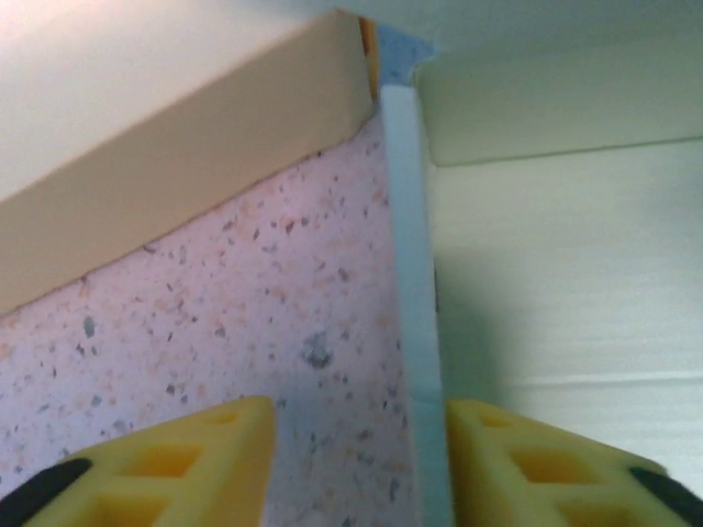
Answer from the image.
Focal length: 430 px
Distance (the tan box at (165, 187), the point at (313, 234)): 36 mm
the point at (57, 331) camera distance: 117 mm
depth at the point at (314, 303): 107 mm
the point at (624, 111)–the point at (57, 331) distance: 152 mm
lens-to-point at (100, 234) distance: 100 mm
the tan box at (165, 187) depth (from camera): 94 mm
